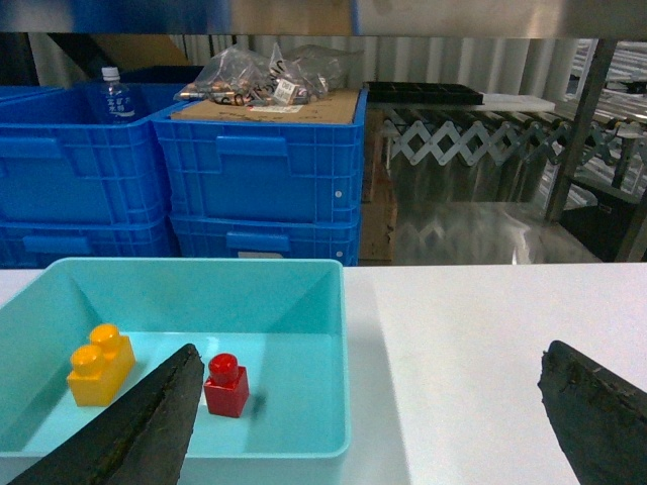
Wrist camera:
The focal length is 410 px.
line length the spot at column 107, row 215 to the spot at column 468, row 467 (centimetres):
60.3
the spot at column 426, row 354 to the spot at column 365, row 428 straight line (centimetres):
12.8
distance from the spot at column 103, row 158 to the spot at column 334, row 176 (centimetres):
33.9
distance from camera to the spot at column 103, row 158 (centimetres):
59.3
the spot at column 107, row 215 depth (centimetres):
64.0
the spot at column 426, row 354 vs the spot at column 468, row 467 nearer:
spot at column 468, row 467
the spot at column 615, row 381 distance to camera (centimetres):
8.2
